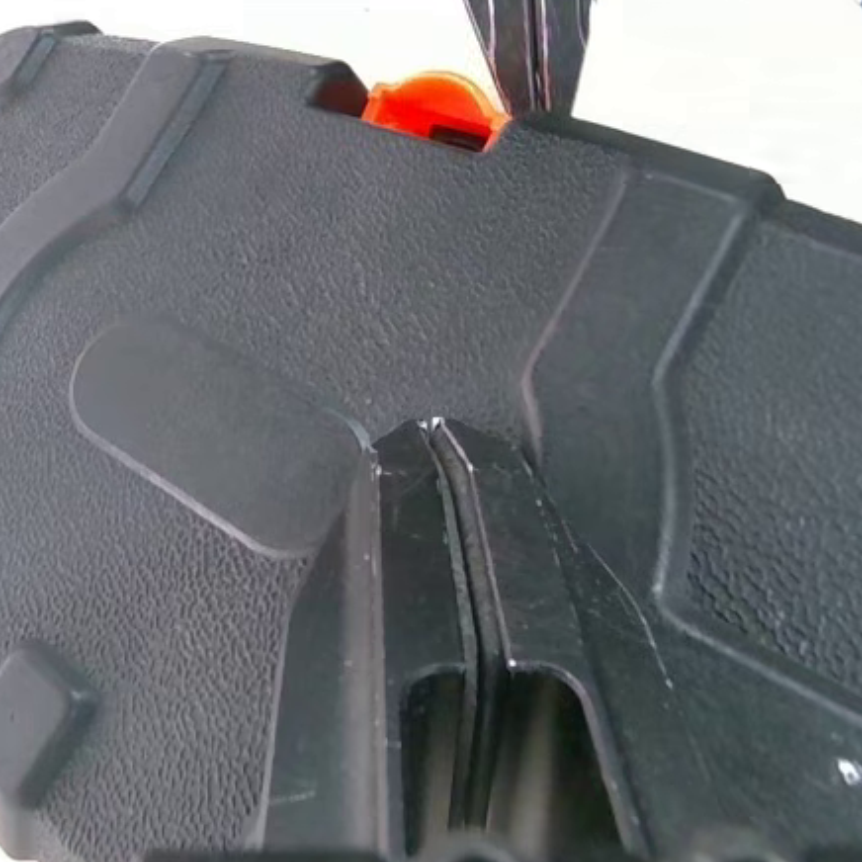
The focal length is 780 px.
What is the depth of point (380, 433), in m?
0.11
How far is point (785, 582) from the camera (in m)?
0.09
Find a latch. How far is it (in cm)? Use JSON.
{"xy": [430, 103], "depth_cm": 13.0}
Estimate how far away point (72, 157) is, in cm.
15.8
